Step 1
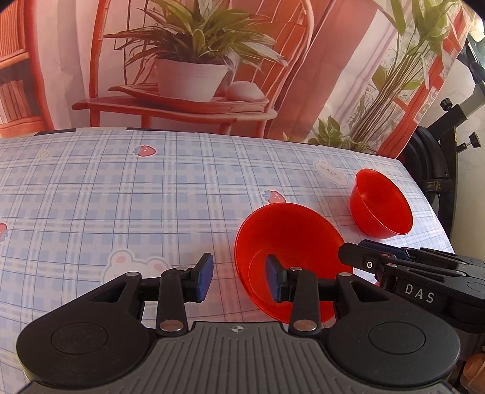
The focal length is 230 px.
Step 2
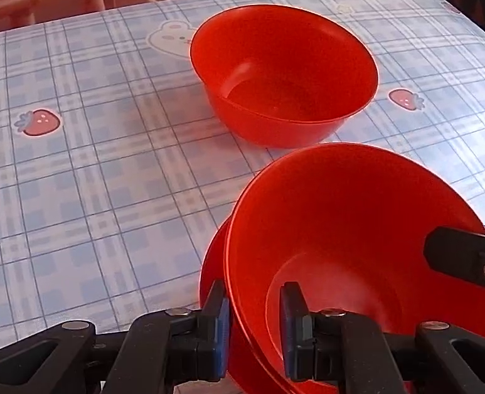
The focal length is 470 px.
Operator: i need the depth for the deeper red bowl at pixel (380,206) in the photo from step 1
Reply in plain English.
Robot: Close to 29.4 centimeters.
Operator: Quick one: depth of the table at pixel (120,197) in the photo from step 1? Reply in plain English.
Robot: About 21.3 centimeters.
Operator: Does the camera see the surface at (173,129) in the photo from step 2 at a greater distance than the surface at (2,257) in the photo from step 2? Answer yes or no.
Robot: yes
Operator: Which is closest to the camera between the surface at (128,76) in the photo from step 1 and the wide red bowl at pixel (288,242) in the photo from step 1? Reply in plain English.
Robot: That would be the wide red bowl at pixel (288,242) in the photo from step 1.
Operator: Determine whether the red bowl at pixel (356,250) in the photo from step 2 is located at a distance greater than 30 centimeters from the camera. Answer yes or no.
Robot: no
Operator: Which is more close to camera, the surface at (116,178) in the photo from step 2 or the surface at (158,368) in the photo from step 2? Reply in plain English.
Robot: Pretty sure it's the surface at (158,368) in the photo from step 2.
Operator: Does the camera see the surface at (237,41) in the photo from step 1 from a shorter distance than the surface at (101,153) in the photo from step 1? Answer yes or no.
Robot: no
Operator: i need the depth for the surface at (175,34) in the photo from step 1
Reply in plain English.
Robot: 28.1 centimeters, roughly.
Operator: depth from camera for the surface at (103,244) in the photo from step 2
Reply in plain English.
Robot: Roughly 22.4 centimeters.
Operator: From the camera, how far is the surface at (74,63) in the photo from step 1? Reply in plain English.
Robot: Maybe 25.6 centimeters.
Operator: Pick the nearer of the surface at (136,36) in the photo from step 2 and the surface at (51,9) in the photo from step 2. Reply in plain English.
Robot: the surface at (136,36) in the photo from step 2
